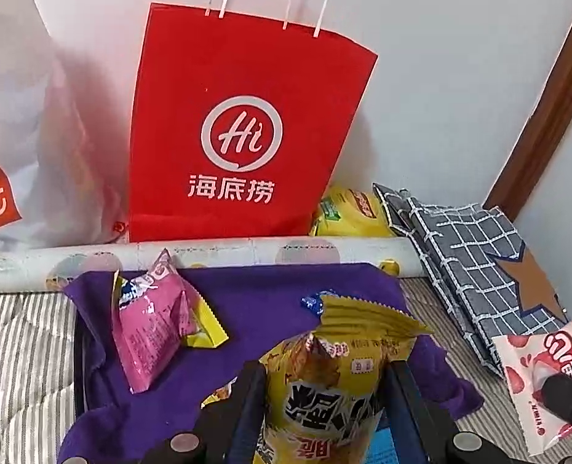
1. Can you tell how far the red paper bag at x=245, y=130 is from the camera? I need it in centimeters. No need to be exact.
Roughly 38cm from the viewpoint.
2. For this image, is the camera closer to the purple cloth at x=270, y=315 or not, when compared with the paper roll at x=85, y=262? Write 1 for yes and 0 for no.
0
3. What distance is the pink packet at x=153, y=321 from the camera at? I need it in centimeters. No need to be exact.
I'd estimate 28cm.
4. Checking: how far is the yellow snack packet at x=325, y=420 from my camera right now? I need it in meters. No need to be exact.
Close to 0.09m.
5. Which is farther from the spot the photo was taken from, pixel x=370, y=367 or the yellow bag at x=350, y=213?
The yellow bag at x=350, y=213 lies farther out.
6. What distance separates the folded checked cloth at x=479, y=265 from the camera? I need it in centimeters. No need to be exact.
Close to 52cm.
